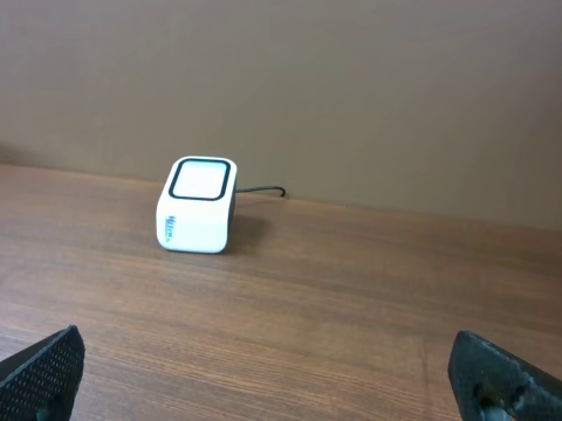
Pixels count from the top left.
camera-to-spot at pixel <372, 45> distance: 52.7 cm
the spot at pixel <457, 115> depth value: 54.6 cm
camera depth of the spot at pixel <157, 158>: 66.6 cm
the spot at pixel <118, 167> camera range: 69.0 cm
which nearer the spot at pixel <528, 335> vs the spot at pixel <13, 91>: the spot at pixel <528, 335>
